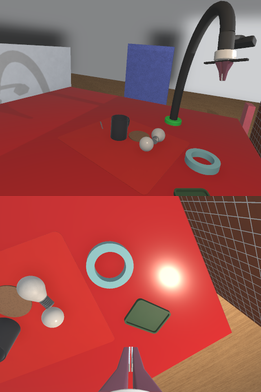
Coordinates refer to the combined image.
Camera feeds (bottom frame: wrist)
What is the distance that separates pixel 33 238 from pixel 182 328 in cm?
51.3

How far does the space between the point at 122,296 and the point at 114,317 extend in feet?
0.24

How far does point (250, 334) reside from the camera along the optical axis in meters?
1.81

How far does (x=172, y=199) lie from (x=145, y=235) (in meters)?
0.10

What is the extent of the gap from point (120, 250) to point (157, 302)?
20.7 cm

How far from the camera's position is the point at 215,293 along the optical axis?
534 millimetres

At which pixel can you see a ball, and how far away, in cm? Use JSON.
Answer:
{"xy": [52, 317], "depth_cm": 40.9}

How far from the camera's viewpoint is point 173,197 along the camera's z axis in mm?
373

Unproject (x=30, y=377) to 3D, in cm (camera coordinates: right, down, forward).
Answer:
(-34.0, 28.2, 56.2)

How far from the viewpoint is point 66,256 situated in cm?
39.1

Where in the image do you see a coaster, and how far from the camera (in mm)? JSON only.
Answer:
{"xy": [13, 302], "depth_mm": 418}

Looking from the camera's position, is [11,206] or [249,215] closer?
[11,206]

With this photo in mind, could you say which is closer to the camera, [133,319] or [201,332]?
[133,319]

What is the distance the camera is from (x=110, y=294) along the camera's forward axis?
46.4cm

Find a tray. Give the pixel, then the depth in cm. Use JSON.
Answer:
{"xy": [146, 316], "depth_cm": 52.3}

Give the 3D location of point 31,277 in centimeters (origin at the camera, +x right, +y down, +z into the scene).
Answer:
(-22.1, -3.8, 37.1)

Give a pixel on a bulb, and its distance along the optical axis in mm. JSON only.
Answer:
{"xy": [34, 291], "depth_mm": 362}

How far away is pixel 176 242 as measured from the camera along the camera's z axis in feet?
1.40

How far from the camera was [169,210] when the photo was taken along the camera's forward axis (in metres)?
0.39

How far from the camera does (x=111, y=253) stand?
408 millimetres

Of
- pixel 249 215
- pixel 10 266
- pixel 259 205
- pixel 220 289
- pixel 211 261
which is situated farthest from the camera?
pixel 220 289
